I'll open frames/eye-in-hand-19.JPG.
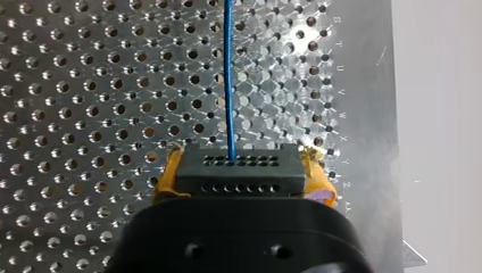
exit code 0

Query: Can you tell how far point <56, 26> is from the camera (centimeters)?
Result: 27.3 centimeters
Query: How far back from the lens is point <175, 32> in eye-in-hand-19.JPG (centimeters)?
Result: 28.1 centimeters
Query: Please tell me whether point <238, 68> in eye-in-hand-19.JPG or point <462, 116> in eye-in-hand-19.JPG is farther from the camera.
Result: Point <462, 116> in eye-in-hand-19.JPG
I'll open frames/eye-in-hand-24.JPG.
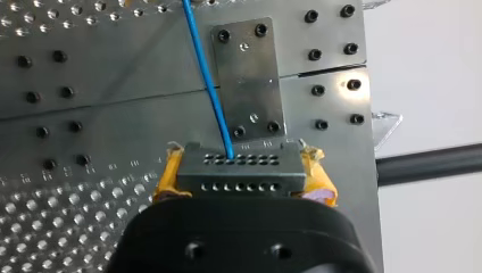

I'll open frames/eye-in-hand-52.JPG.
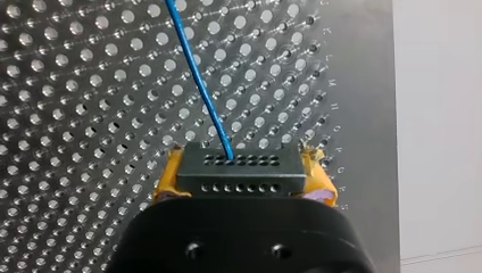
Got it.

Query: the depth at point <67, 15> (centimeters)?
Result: 26.1 centimeters
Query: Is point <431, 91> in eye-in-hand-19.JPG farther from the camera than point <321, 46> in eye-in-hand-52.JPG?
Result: Yes
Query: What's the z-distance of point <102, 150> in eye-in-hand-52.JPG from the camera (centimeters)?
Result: 30.6 centimeters
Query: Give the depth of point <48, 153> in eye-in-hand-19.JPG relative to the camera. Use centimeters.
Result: 27.5 centimeters
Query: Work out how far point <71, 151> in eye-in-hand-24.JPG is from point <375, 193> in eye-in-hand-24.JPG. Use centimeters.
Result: 29.3 centimeters
